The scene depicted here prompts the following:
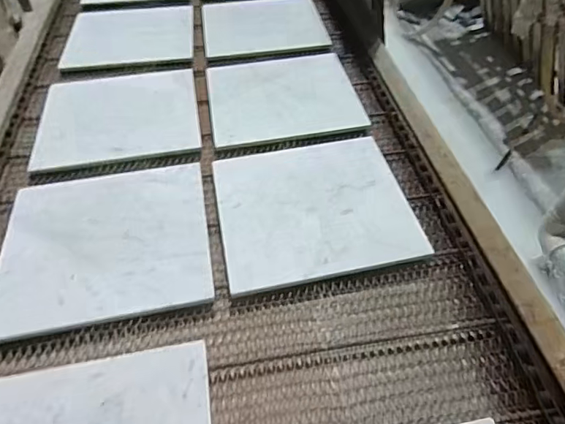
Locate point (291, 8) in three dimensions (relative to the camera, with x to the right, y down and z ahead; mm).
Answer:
(25, -549, 1356)

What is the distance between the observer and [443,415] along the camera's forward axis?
1.931 ft

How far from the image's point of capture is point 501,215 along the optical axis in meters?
1.771

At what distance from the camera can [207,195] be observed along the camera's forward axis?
0.865m

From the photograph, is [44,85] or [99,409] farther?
[44,85]

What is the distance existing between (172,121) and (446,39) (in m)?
2.133

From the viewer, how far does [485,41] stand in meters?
2.597

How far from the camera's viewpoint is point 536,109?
2107mm

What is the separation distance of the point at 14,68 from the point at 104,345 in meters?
0.804

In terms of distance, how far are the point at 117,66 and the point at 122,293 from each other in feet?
2.167

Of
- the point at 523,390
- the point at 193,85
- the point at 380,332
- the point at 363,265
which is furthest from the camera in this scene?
the point at 193,85

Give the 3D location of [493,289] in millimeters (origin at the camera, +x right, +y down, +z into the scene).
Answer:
(295, 108, 684)

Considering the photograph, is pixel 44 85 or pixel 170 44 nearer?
pixel 44 85

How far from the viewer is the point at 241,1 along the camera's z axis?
4.637ft

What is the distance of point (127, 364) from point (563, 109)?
2.106 metres

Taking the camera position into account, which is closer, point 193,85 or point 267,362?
point 267,362

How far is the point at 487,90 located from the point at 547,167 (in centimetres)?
54.8

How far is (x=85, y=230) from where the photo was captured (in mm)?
791

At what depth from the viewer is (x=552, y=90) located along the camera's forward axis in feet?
6.842

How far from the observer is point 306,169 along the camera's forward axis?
867mm

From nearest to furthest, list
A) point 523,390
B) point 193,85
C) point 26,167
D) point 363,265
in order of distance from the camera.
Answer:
point 523,390, point 363,265, point 26,167, point 193,85

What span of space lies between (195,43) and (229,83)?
0.231 meters

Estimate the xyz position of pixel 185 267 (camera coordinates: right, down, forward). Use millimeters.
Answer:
(-140, 80, 740)
